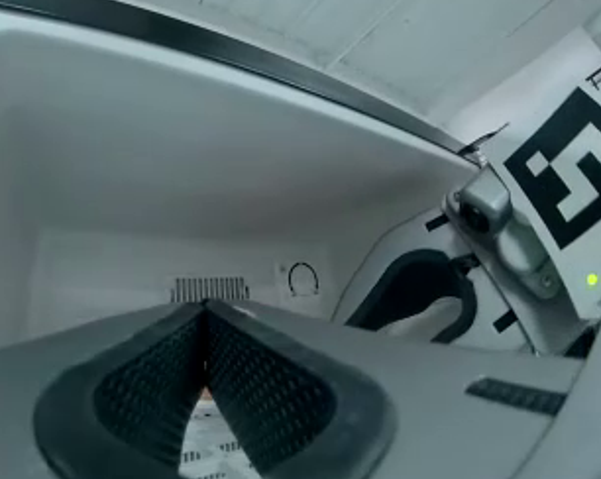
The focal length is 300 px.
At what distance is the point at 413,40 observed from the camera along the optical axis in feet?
7.172

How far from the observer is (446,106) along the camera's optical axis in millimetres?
3091

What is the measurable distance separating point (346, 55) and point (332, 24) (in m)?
0.374

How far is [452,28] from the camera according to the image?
213.8 centimetres

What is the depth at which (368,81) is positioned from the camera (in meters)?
2.412

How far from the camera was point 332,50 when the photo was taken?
2074 mm

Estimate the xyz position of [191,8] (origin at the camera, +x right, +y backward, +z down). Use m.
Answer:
(-0.551, -1.281, -1.314)

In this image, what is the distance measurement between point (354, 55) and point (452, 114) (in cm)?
157.7

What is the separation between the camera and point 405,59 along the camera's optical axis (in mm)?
2409

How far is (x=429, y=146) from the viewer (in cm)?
20.6

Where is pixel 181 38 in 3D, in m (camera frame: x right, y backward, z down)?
(-0.041, -0.087, -0.074)

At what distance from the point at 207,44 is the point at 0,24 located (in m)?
0.076

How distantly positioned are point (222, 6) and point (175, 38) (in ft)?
6.344

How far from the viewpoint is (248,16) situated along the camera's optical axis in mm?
1561

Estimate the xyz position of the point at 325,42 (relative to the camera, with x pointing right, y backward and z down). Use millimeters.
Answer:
(270, -1978, -1447)

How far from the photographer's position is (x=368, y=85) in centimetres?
238.0
